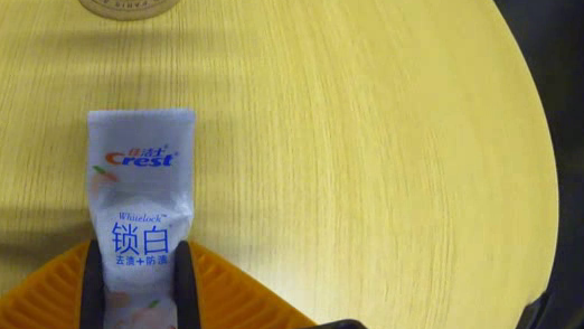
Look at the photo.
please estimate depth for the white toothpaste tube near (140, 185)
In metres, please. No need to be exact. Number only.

0.12

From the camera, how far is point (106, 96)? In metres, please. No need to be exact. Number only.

0.20

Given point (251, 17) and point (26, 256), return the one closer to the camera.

point (26, 256)

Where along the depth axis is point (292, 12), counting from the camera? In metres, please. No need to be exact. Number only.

0.27

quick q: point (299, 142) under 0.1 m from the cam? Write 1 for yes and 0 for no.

0

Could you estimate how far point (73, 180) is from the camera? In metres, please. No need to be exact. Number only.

0.18

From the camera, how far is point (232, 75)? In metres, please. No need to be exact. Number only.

0.23

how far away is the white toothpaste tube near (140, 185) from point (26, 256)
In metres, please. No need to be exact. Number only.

0.11

